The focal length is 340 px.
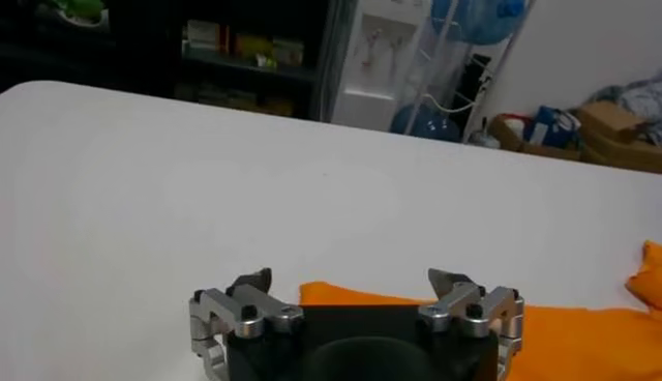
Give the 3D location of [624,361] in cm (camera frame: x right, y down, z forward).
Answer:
(21.6, 12.5, 25.1)

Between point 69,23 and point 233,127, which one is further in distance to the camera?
point 69,23

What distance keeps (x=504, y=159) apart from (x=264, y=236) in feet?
1.260

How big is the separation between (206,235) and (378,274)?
0.138 meters

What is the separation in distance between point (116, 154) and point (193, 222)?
116 mm

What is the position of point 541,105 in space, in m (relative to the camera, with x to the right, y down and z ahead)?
(1.305, -0.556, 2.120)

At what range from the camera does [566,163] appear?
534 mm

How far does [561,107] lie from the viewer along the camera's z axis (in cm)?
215.0

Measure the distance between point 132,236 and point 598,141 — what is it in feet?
7.682

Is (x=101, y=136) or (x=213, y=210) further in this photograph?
(x=101, y=136)

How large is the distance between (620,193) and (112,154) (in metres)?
0.650

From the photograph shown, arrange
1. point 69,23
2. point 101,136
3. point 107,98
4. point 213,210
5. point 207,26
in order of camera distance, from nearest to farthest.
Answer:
1. point 213,210
2. point 101,136
3. point 107,98
4. point 69,23
5. point 207,26

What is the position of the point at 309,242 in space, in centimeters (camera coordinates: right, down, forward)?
(-2.0, 4.0, 28.1)

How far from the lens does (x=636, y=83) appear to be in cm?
207.9

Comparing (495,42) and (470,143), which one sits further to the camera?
(470,143)

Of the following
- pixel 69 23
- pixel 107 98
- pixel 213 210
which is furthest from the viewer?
pixel 69 23

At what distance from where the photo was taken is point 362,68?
4.805ft

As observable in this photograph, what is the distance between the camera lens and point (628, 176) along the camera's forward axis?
55.0cm

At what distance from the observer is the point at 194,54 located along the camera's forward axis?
1.456m

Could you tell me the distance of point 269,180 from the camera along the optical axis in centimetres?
33.3

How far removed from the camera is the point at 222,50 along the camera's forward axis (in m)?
1.548

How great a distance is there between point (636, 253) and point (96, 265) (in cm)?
51.9

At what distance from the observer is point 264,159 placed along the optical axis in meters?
0.358
